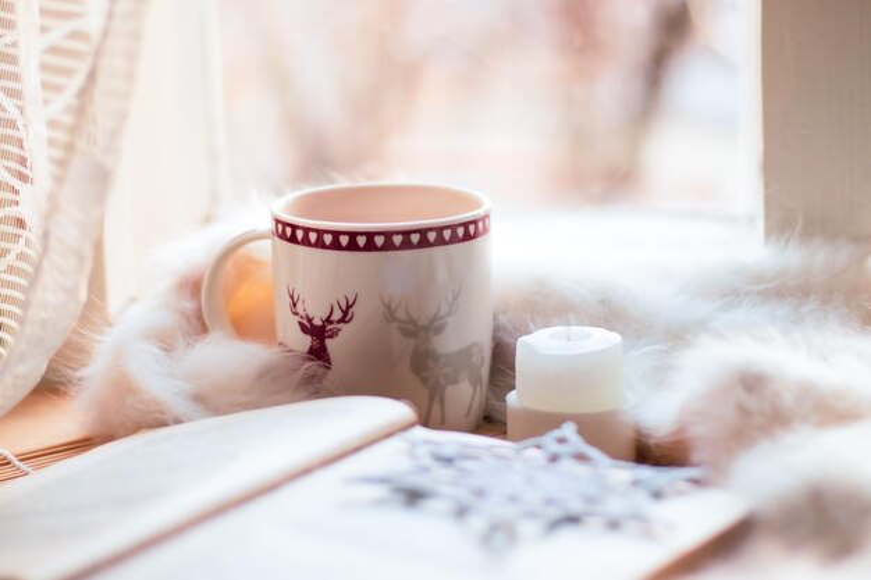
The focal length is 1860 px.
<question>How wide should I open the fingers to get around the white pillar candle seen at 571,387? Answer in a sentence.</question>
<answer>The estimated width of the white pillar candle seen at 571,387 is 5.5 cm.</answer>
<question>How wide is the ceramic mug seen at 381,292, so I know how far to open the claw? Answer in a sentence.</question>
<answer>The true width of the ceramic mug seen at 381,292 is 8.9 cm.</answer>
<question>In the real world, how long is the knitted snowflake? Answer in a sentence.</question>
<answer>The real-world length of the knitted snowflake comes to approximately 11.1 cm.</answer>
